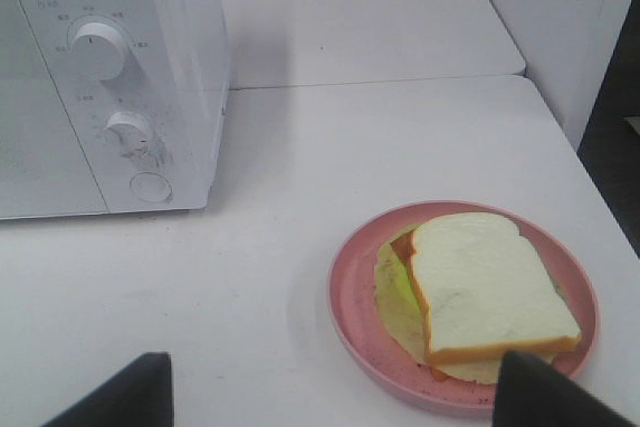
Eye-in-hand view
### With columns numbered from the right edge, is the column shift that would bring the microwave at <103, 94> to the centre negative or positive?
Negative.

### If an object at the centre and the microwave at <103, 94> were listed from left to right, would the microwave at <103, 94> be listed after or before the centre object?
Before.

